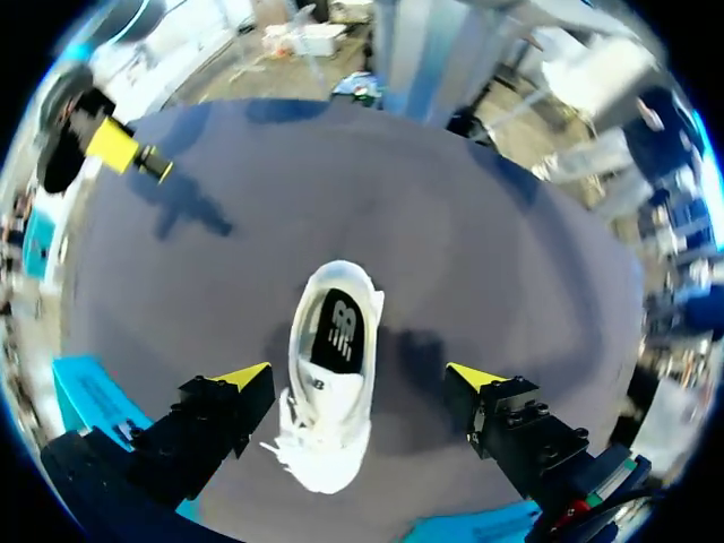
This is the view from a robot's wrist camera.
Query: Give the depth of the tongue @ (325, 394) relative to the camera. I need it in cm.
Result: 17.8 centimetres
Query: What's the distance from my viewpoint to the point at (535, 207), in cm?
Result: 32.1 centimetres
Query: What's the depth to the point at (295, 267), in cm?
Result: 29.4 centimetres
